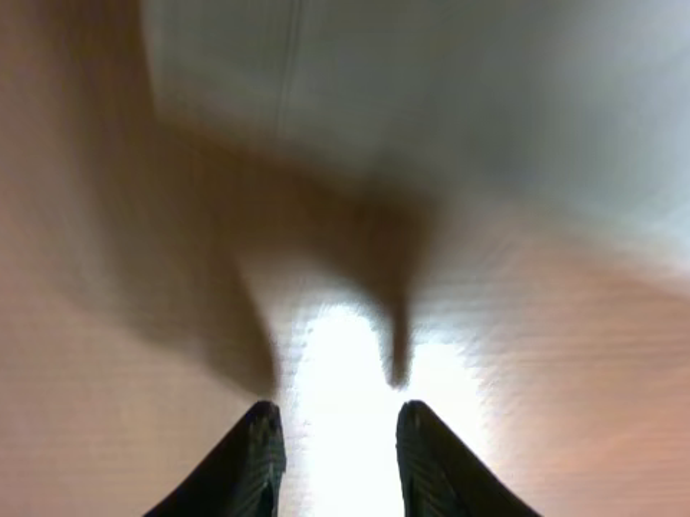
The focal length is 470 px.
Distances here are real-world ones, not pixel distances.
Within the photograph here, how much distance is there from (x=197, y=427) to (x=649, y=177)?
0.102 metres

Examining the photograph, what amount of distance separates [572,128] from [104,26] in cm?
7.5

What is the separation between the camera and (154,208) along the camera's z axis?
80 millimetres

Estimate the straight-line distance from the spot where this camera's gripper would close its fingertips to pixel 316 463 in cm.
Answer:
1.9

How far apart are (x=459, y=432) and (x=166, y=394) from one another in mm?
65

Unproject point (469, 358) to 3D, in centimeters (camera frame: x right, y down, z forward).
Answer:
(2.6, 2.1, 9.7)

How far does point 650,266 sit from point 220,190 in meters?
0.082

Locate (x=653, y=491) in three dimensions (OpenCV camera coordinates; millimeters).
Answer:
(79, 60, 118)

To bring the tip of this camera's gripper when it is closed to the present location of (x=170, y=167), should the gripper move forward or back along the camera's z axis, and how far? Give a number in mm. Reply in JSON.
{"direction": "back", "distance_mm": 18}

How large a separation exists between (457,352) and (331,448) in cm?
3.7

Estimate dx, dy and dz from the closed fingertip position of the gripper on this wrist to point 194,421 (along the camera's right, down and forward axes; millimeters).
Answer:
(-31, 2, 6)

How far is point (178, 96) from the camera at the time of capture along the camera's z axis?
0.072 m

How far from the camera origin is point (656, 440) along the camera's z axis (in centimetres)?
11.0

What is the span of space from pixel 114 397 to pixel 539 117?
98mm

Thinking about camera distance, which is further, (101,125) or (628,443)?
(628,443)

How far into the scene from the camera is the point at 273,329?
9.2 cm

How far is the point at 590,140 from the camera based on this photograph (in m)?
0.079

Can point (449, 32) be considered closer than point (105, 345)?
Yes

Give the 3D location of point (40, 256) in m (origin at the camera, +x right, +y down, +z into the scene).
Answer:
(-0.055, 0.000, 0.083)

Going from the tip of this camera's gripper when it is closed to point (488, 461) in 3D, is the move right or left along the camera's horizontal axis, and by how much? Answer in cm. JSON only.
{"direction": "right", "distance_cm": 3.5}

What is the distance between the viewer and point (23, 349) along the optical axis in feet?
0.298

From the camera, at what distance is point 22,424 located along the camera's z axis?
0.099 metres

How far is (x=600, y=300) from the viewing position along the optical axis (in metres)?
0.092

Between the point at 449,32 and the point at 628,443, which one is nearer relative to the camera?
the point at 449,32

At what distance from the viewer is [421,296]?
0.296 ft
